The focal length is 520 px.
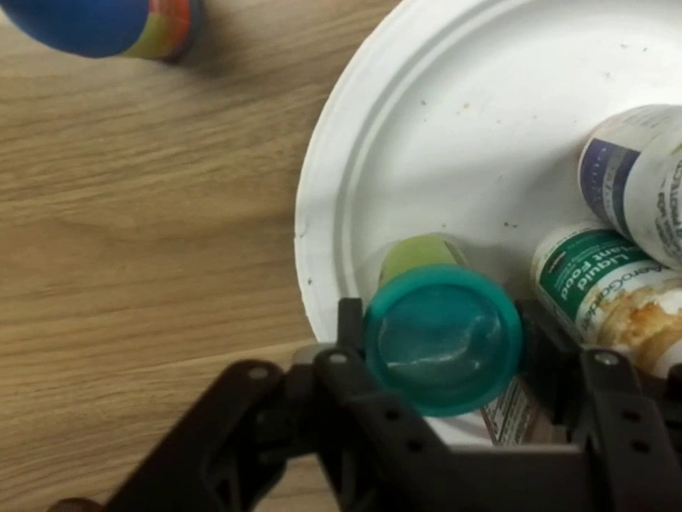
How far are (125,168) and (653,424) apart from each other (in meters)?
0.199

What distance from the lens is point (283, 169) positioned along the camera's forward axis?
0.689 feet

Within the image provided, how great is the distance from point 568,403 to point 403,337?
0.187 ft

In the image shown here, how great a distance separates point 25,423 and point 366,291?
18.6 cm

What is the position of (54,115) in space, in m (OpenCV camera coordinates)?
(-0.113, -0.055, 0.207)

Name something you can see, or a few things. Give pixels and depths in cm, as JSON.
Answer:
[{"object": "green-labelled white plastic bottle", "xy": [648, 306], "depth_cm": 13.9}, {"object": "teal-lidded green plastic tub", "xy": [442, 340], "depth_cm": 17.0}, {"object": "round white plate", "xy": [478, 142], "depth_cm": 20.1}]

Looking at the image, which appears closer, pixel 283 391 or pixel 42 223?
pixel 283 391

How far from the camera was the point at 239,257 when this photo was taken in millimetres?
224

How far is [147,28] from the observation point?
0.148 metres

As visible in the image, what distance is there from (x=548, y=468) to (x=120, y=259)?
19.3 centimetres

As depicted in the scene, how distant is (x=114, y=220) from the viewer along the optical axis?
0.221 meters

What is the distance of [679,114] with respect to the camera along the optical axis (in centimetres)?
14.8

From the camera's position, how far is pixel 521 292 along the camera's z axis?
8.75 inches

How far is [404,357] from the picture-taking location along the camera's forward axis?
17.3 cm

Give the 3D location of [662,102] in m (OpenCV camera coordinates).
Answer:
(0.118, -0.056, 0.192)

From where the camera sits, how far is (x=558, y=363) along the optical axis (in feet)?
0.432

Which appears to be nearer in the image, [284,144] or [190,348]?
[284,144]
